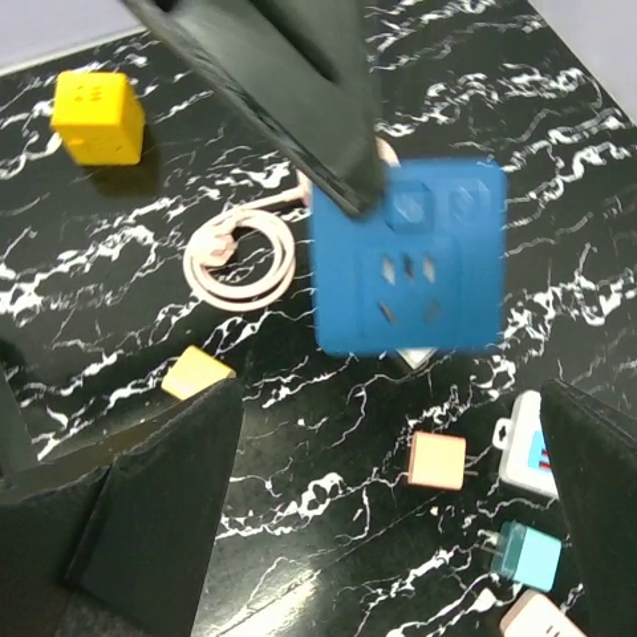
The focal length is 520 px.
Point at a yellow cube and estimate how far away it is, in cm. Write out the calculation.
Location: (100, 118)
Edge pixels: (52, 118), (143, 118)
Apparent size = 143 - 52 = 91 px
True size ≈ 8.1 cm
Distance from the camera = focal length · true size / apparent size = 520 · 8.1 / 91 = 46.3 cm
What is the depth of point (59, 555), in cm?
7.0
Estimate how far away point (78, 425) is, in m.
0.430
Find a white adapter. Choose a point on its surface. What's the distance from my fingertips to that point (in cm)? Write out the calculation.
Where the fingertips would meet: at (389, 392), depth ≈ 14.9 cm
White adapter: at (524, 467), depth ≈ 43.1 cm
Ahead = object depth - fingertip depth = 43.1 - 14.9 = 28.2 cm
Right of the fingertips ≈ 10.9 cm
Down from the fingertips ≈ 10.0 cm
Distance = √(ahead² + right² + down²) = √(28.2² + 10.9² + 10.0²) = 31.8 cm
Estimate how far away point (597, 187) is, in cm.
57.7
